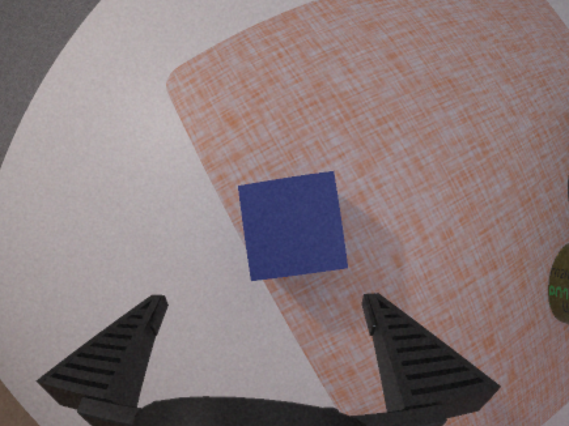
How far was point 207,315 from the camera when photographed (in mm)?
209

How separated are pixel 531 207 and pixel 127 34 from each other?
1.315 ft

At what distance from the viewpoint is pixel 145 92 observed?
0.757 feet

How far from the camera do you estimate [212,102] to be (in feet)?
0.73

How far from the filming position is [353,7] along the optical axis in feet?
0.72

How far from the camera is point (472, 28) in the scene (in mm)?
209

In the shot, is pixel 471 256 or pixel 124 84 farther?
pixel 124 84

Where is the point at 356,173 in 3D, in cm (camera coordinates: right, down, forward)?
(5.0, -2.8, 20.7)

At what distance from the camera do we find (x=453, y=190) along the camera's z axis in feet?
0.65

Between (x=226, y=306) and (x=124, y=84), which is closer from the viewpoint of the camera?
(x=226, y=306)

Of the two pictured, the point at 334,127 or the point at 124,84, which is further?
the point at 124,84

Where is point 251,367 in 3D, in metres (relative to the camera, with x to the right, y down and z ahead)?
(-0.025, 0.114, 0.202)

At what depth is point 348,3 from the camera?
0.22 m

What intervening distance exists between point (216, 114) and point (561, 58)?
0.36 metres

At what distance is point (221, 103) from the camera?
0.725 ft

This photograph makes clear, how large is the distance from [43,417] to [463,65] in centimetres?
57.0

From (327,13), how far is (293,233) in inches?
7.78
